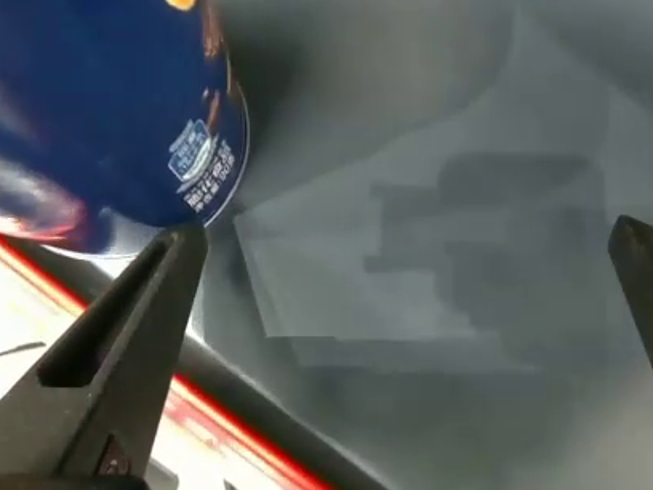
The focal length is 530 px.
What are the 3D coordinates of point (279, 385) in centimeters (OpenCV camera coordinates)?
(-1.2, 3.7, 14.0)

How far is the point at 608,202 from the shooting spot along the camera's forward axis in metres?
0.15

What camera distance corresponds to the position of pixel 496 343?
0.476 feet

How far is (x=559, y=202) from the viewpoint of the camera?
15.3 centimetres

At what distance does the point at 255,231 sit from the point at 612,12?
0.14 metres

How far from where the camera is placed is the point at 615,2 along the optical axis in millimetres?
167

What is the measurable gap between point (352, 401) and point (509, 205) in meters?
0.07

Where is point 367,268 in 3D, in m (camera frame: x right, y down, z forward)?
(0.012, 0.007, 0.147)

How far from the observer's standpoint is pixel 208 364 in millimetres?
143

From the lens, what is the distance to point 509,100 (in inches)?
6.20

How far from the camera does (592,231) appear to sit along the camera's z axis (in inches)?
6.02

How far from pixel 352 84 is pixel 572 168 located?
0.234 ft

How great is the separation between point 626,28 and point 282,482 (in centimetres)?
17.5

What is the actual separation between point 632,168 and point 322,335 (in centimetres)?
10.9

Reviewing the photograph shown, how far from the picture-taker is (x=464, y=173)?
0.15 meters

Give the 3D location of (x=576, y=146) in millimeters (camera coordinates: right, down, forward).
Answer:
(78, -30, 157)

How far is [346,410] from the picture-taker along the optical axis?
0.456ft
